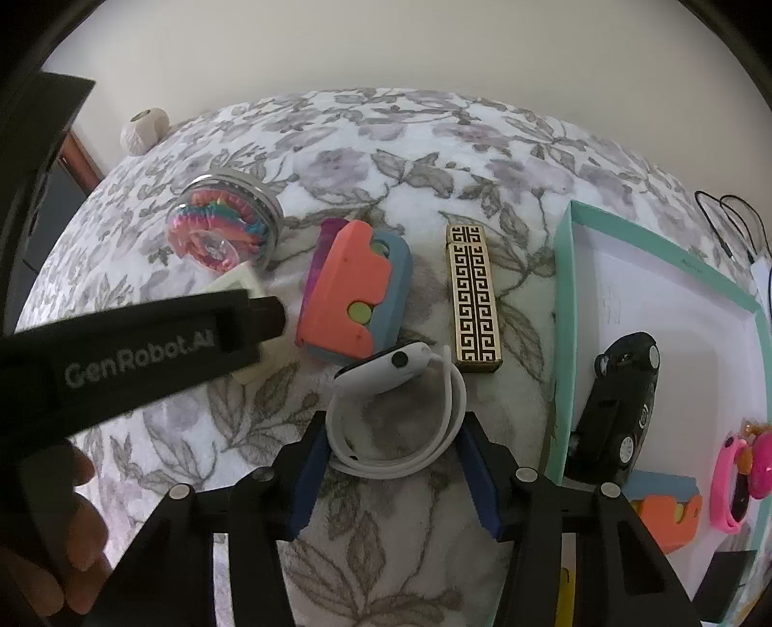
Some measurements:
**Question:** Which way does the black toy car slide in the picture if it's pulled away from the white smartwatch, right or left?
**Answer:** right

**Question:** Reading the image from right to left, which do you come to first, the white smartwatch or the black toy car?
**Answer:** the black toy car

